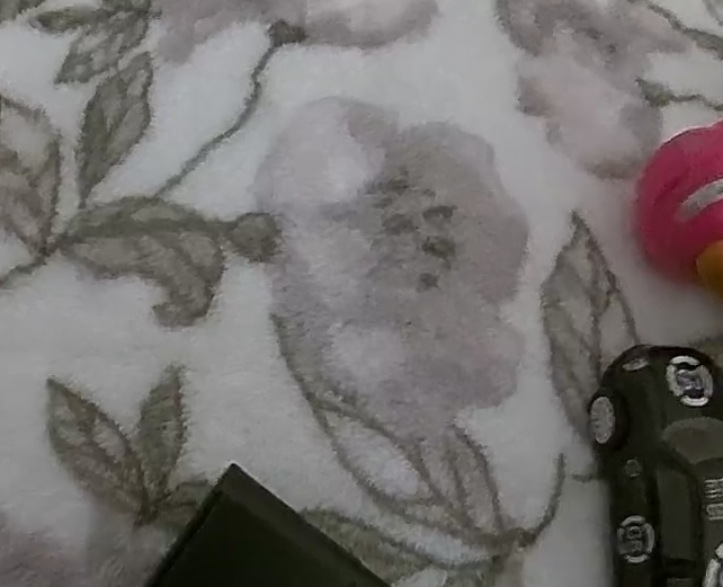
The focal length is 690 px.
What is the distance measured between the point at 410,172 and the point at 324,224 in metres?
0.024

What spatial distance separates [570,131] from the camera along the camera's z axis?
0.561ft

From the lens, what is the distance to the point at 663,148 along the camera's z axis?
0.148 m

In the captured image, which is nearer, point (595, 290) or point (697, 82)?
point (595, 290)

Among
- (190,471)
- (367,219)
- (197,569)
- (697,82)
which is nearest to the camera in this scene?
(197,569)

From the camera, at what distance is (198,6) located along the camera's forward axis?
0.163m

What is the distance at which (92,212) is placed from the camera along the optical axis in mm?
140

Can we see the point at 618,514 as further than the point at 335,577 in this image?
Yes

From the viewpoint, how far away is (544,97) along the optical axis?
173 mm

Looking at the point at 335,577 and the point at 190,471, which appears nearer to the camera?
the point at 335,577

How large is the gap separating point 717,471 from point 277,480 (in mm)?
88

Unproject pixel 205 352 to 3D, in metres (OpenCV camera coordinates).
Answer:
(-0.031, 0.011, 0.134)

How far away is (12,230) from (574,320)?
0.125 meters

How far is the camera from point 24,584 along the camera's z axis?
0.112 m

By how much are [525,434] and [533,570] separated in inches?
1.12

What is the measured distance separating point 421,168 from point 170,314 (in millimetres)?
66

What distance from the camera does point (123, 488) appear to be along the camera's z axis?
0.401ft

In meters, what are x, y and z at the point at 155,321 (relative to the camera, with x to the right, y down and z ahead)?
(-0.041, 0.005, 0.134)

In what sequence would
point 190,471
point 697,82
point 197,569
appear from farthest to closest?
point 697,82 → point 190,471 → point 197,569

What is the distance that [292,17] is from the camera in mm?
167

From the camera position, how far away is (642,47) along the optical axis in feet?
0.618

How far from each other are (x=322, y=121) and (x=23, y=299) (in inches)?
3.03

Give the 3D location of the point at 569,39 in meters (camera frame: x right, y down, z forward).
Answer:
(0.060, -0.074, 0.183)
